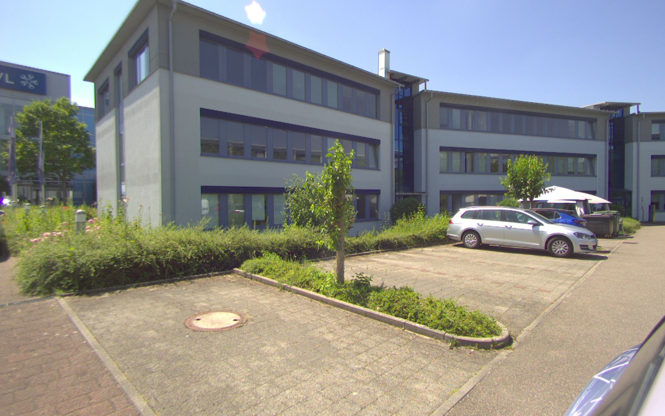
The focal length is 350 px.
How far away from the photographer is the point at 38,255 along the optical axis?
5449 millimetres

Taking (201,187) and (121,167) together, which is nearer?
(201,187)

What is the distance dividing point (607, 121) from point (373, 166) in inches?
976

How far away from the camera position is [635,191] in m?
32.8

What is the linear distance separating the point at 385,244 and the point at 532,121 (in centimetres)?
2489

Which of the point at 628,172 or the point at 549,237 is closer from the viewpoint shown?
the point at 549,237

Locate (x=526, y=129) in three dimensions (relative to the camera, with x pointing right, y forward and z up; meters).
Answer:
(16.14, 28.98, 6.29)

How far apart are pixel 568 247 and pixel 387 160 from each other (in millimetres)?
14032

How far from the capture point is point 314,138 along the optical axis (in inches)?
765

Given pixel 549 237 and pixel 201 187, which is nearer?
pixel 549 237

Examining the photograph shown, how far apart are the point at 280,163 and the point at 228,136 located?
2.84 m

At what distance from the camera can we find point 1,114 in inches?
1420

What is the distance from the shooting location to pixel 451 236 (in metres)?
13.1

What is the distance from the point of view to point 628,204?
107 ft

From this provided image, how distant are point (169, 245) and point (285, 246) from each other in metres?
2.55

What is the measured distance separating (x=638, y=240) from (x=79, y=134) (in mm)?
41324

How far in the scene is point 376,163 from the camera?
2323cm

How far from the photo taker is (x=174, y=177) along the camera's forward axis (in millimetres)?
13859

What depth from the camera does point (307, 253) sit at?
8973mm

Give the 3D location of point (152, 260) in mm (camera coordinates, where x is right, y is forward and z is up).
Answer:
(-3149, 6010, -885)

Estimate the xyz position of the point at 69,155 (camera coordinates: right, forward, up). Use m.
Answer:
(-25.30, 32.87, 4.88)

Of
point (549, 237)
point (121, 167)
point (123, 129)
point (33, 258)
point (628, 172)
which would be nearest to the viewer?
point (33, 258)

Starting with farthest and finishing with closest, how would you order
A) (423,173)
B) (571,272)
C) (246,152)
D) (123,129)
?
(423,173) > (123,129) > (246,152) > (571,272)
